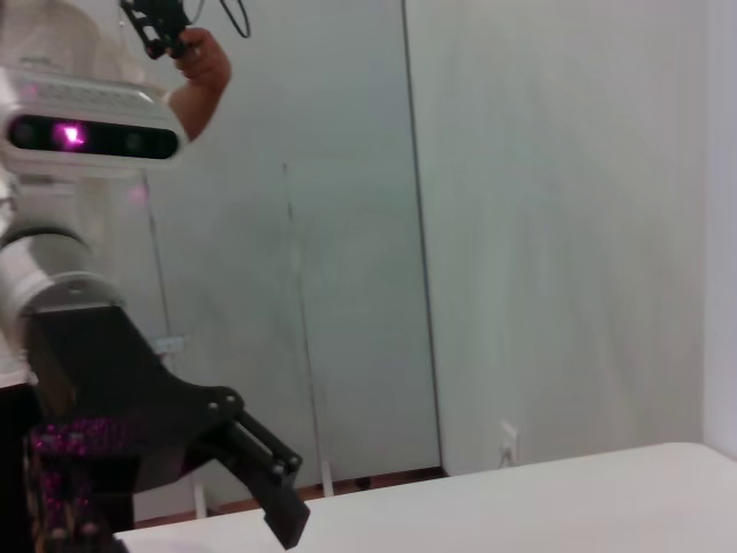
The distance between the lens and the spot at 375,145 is 1.75 meters.
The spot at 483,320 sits 1.53 meters from the camera.
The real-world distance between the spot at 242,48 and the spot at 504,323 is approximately 0.89 meters.
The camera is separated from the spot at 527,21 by 1.23 meters.
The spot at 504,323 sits 1.44 meters from the camera.
